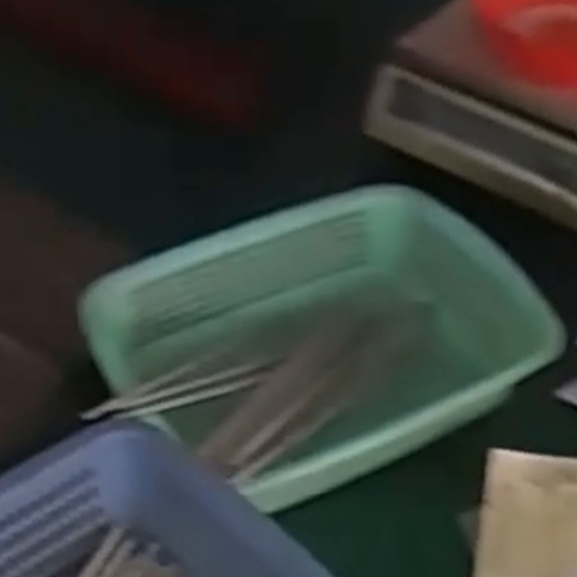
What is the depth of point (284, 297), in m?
0.770
